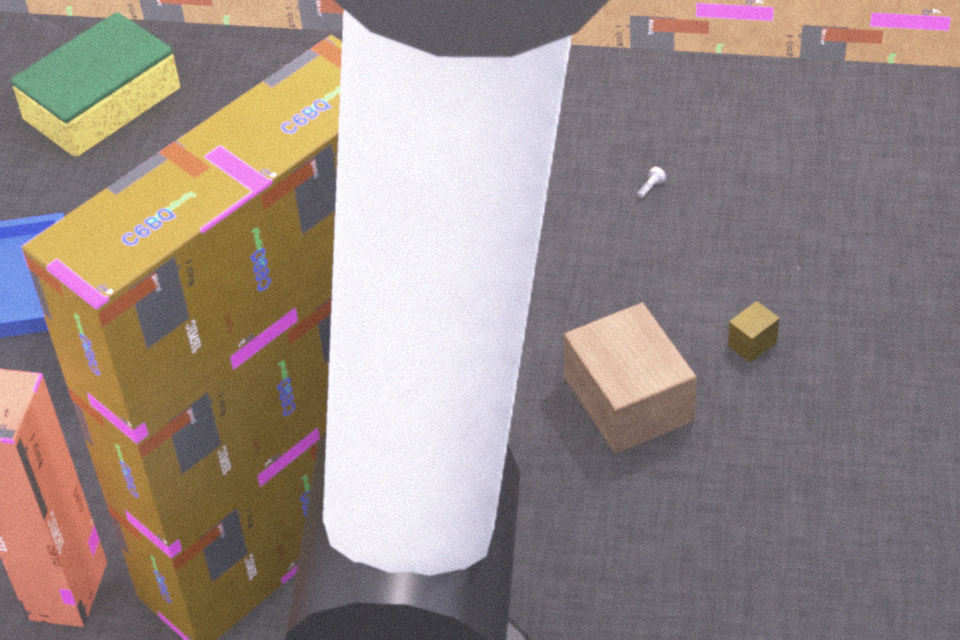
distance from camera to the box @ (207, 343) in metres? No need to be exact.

0.98 metres

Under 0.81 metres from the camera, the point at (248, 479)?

Nope

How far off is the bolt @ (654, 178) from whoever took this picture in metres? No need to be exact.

1.35 metres

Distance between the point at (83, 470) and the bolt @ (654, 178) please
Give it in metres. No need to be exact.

0.44 metres

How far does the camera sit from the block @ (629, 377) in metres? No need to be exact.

1.19 metres

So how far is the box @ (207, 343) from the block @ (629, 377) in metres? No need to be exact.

0.31 metres

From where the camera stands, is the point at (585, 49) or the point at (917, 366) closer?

The point at (917, 366)

